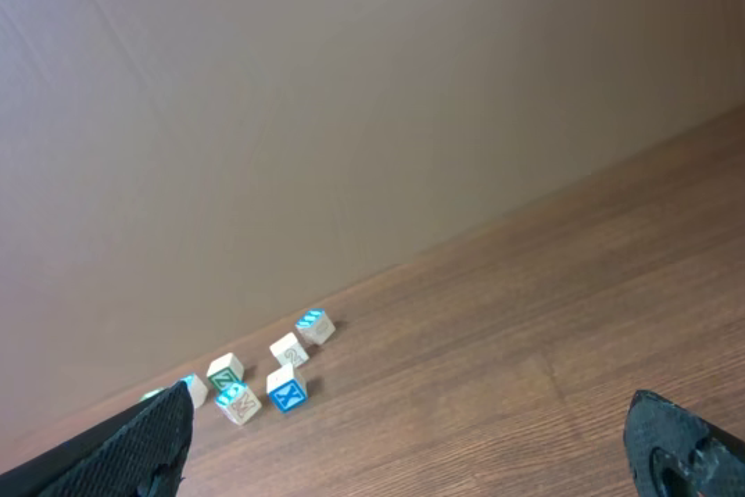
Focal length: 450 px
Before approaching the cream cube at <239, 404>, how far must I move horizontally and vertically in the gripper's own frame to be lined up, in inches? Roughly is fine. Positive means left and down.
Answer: [7, 11]
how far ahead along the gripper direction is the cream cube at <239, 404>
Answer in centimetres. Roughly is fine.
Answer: 28
